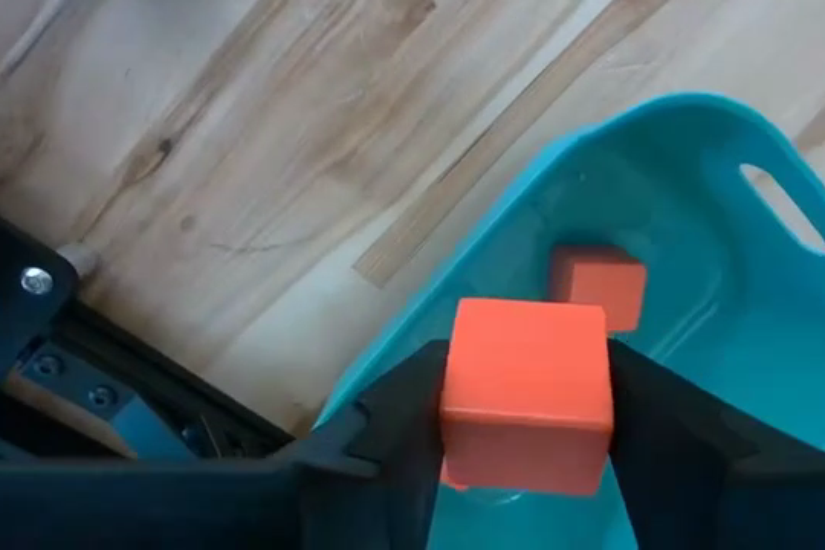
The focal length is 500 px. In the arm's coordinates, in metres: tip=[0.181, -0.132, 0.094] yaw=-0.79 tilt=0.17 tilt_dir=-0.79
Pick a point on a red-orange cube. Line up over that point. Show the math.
Red-orange cube: at (526, 387)
Going straight down, the gripper lands at: (528, 365)
Offset right in the picture ≈ -0.006 m
Offset up in the picture ≈ 0.007 m, ignoring height (the point only appears below the landing spot because of the viewpoint)
Picture right, in the arm's axes = (cos(yaw), sin(yaw)) = (cos(-0.79), sin(-0.79)) = (0.704, -0.710)
Picture up, in the arm's axes = (-sin(yaw), cos(yaw)) = (0.710, 0.704)
Move = offset right · picture right + offset up · picture up = -0.006 · (0.704, -0.710) + 0.007 · (0.710, 0.704) = (0.001, 0.009) m
New position = tip + move = (0.181, -0.132) + (0.001, 0.009) = (0.182, -0.123) m
Length of the move = √(0.001² + 0.009²) = 0.009 m
Lined up to begin with (within 0.02 m)? 0.009 < 0.02, so yes
